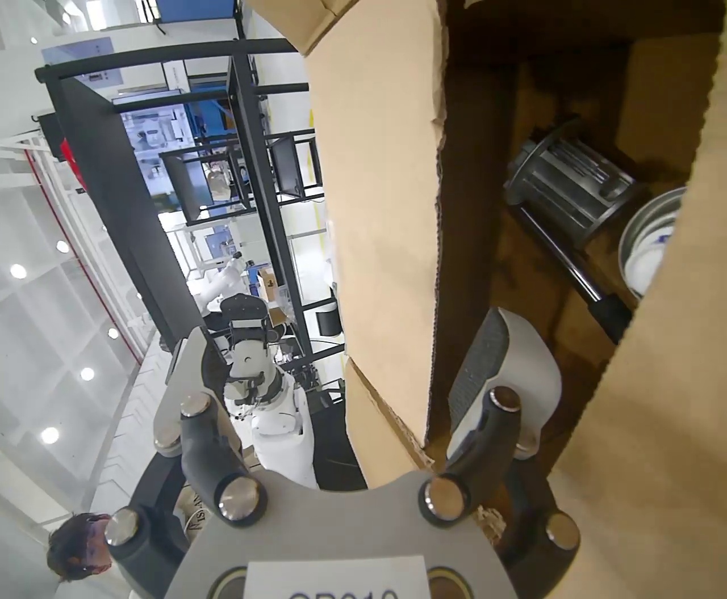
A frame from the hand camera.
Is point (201,376) farther from the camera than point (136,222)?
Nope.
Need the farther of point (510,81) and point (344,506) from the camera.
Point (510,81).
Is point (525,349) in excess of 3.1 cm from the lens?
Yep.
